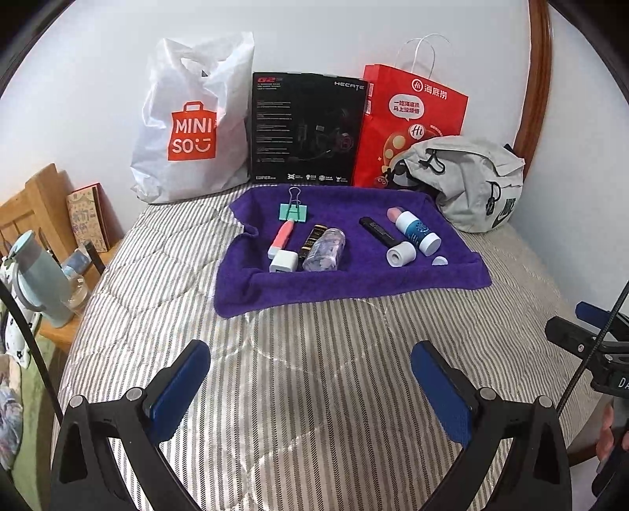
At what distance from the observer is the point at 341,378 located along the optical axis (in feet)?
0.692

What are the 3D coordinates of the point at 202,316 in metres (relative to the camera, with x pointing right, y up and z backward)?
(-0.121, -0.049, -0.247)

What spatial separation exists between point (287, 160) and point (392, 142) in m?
0.211

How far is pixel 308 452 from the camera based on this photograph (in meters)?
0.159

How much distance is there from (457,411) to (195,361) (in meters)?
0.106

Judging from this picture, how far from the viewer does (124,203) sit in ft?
1.742

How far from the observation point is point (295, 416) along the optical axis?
181 millimetres

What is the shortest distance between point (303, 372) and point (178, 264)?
0.222 m

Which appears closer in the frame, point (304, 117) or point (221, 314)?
point (221, 314)

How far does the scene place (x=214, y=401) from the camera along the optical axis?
0.602 ft

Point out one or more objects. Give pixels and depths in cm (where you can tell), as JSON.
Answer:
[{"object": "pink pen-like stick", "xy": [284, 235], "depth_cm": 33.0}, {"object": "black headset box", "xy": [307, 130], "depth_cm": 39.8}, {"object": "clear plastic bottle", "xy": [325, 252]}, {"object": "white cap", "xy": [401, 254], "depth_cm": 30.1}, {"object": "green binder clip", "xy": [293, 210], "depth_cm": 36.7}, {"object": "blue-and-white bottle", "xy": [418, 233], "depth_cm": 33.6}]

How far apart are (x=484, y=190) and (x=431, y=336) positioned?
30.9 centimetres

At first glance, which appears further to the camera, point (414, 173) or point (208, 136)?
point (414, 173)

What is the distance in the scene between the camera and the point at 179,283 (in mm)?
277

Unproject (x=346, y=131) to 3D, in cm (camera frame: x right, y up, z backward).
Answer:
(6.8, 27.1, -40.4)

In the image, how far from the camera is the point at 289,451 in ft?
0.520

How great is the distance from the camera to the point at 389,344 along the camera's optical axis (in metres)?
0.240
